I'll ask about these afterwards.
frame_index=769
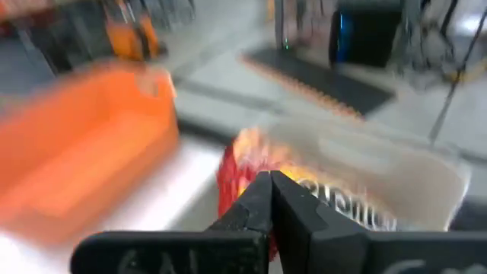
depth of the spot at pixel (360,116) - 160 centimeters
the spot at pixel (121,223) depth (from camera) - 23 centimeters
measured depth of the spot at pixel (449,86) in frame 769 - 175 centimeters
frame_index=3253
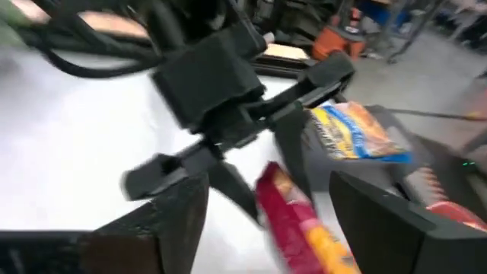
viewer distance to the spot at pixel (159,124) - 37 centimeters
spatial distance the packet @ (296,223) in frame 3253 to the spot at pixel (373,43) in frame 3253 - 368 centimeters
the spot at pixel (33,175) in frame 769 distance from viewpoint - 27 centimeters
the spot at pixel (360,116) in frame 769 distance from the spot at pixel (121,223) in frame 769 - 164 centimeters
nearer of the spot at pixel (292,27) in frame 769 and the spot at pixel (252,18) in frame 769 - The spot at pixel (292,27) in frame 769
